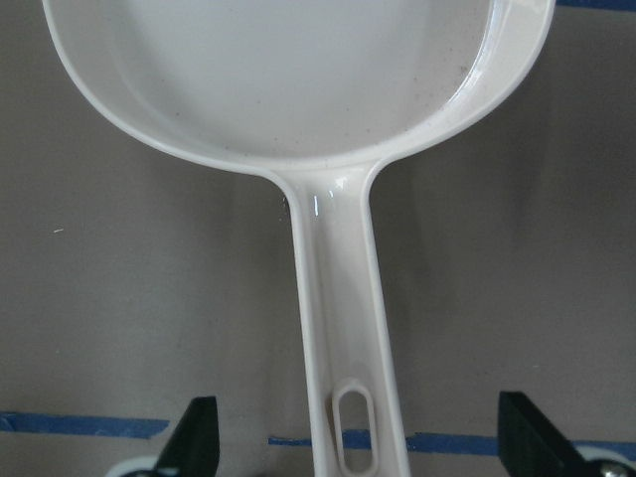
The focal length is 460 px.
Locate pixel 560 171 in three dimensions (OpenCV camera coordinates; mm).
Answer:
(125, -35, 237)

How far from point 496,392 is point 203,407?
6.55 inches

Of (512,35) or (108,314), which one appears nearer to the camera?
(512,35)

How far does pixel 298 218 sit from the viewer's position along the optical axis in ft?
0.555

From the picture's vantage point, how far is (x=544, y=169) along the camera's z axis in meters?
0.237

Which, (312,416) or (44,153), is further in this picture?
(44,153)

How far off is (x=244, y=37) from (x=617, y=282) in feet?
0.751

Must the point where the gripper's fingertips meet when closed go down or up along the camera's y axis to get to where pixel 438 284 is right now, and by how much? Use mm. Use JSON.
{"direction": "up", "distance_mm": 35}

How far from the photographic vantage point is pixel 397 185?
236 millimetres

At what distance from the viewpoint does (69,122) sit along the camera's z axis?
0.763ft

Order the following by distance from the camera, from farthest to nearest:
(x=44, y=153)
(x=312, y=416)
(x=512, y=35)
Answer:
(x=44, y=153), (x=512, y=35), (x=312, y=416)

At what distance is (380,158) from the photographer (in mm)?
183

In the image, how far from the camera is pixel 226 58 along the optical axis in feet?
0.752

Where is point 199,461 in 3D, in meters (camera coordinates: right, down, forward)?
(-0.033, 0.060, 0.125)

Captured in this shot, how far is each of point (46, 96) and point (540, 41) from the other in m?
0.235

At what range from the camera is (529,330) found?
24.0cm

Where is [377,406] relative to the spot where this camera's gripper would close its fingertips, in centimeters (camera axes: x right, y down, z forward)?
(0.9, 0.4, 1.0)

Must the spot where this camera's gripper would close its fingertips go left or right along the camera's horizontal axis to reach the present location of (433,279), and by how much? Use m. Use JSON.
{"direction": "right", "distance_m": 0.047}

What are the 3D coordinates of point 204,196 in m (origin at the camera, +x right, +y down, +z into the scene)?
(-0.058, -0.022, 0.234)

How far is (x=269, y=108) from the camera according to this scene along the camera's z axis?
0.757ft

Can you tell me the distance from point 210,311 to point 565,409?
19.3 centimetres

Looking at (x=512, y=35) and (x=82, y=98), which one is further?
(x=82, y=98)

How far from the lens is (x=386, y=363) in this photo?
0.171 meters

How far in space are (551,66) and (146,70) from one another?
20.4 cm

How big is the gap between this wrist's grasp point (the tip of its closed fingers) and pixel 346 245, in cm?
5.7

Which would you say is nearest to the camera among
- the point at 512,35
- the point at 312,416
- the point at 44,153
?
the point at 312,416

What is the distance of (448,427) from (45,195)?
0.240 m
